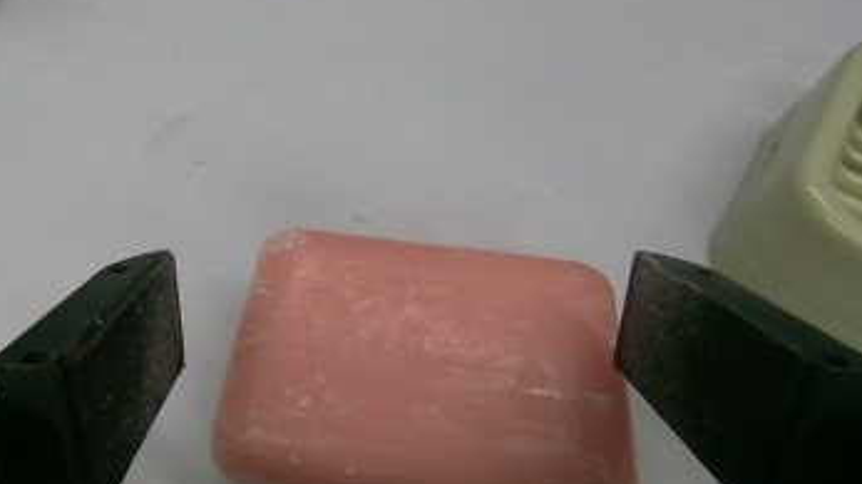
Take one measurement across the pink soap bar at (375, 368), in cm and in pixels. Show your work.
Physical size ≈ 7.5 cm
Endpoints: (235, 347), (627, 407)
Apparent size = sqrt((627 - 235)^2 + (407 - 347)^2) = 397 px
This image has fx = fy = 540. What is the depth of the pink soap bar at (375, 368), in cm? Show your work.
Depth = focal length * physical size / apparent size = 540 * 7.5 / 397 = 10.2 cm
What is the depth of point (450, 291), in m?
0.110
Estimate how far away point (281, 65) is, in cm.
18.9
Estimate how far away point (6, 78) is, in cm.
18.7
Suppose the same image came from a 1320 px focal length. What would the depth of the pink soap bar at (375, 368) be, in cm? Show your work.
Depth = focal length * physical size / apparent size = 1320 * 7.5 / 397 = 24.9 cm
